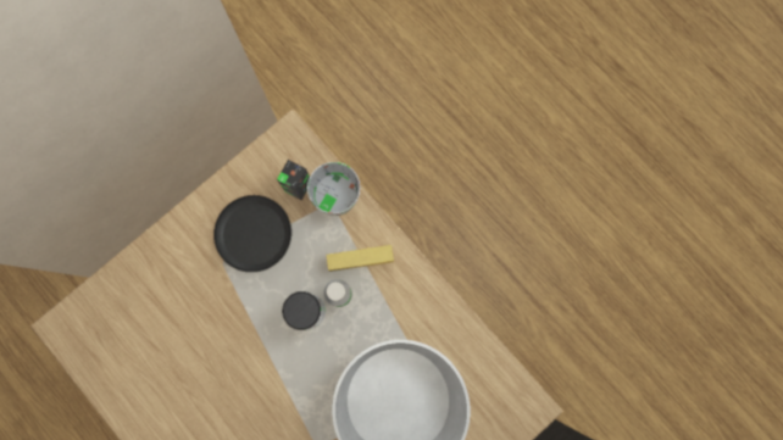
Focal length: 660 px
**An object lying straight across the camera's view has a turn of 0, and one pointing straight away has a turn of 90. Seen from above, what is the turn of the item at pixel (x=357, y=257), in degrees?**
9°

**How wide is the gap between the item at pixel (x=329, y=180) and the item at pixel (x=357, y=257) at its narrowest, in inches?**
3 inches

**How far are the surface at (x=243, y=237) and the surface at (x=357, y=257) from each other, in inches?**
9 inches

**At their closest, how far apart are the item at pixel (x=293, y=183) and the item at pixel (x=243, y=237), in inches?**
1 inch

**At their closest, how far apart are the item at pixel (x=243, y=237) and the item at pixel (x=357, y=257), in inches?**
3 inches

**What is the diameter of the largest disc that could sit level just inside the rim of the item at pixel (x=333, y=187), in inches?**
4 inches

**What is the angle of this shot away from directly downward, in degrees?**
9°

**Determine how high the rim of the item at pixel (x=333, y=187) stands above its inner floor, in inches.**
3 inches

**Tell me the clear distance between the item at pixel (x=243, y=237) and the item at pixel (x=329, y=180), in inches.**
2 inches

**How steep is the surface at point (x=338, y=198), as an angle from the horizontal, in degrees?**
0°

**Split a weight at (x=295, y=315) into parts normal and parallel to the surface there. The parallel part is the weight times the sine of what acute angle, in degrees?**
0°

